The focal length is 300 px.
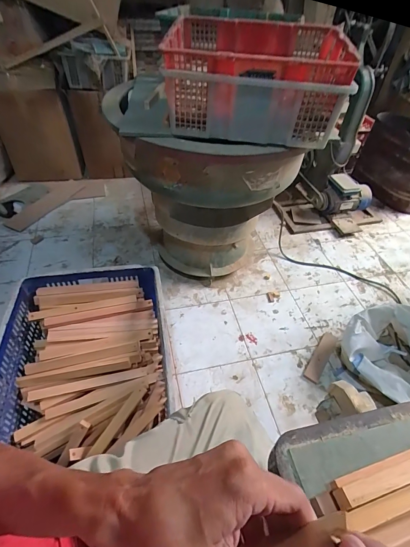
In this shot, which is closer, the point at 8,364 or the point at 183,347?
the point at 8,364

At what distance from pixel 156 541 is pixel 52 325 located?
83.8cm

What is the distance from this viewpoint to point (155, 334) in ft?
3.067

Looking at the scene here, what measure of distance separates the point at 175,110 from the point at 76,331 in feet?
2.240

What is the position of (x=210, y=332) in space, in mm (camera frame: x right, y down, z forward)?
(23, 248, 1265)

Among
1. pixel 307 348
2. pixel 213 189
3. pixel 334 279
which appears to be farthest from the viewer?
pixel 334 279

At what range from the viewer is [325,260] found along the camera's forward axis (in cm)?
161.8

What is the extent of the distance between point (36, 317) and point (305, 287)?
1142 mm

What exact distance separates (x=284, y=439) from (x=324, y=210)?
160.5cm

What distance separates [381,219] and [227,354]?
4.549 feet

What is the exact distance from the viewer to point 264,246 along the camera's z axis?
1.687 metres

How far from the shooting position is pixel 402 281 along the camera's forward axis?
1.541 metres

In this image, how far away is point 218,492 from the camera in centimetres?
17.2

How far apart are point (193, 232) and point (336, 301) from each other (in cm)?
75.1

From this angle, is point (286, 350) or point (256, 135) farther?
point (286, 350)

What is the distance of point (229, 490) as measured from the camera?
0.172m

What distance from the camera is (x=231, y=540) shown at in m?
0.167

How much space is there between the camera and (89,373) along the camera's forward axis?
2.753 feet

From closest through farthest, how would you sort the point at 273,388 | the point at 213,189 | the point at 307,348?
the point at 213,189
the point at 273,388
the point at 307,348

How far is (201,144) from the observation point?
2.835ft

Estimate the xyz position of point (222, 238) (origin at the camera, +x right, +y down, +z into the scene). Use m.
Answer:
(0.073, -0.147, 1.258)

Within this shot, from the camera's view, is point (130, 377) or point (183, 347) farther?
point (183, 347)

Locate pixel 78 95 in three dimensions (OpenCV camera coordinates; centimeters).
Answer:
(-79.1, -111.2, 189.0)
